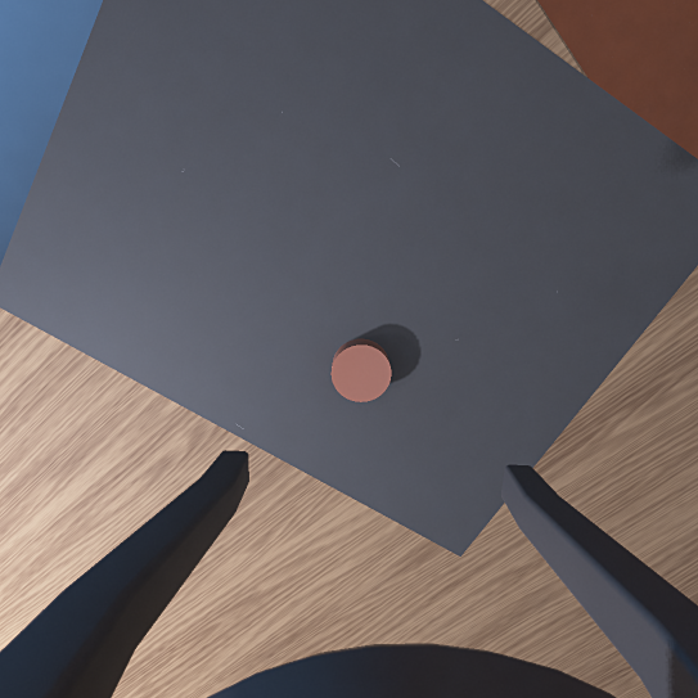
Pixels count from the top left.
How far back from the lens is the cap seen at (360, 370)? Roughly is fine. About 26 cm.
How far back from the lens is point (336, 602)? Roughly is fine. About 32 cm.
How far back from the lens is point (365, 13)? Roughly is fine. About 23 cm.
